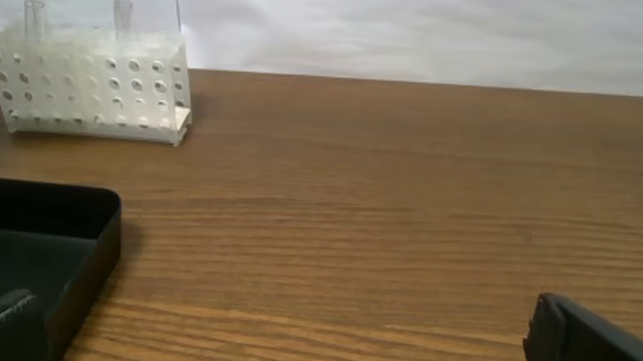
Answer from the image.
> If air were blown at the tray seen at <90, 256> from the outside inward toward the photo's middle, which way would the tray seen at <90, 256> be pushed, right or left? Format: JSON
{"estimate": "right"}
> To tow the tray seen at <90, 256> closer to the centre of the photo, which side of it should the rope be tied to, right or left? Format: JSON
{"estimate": "right"}
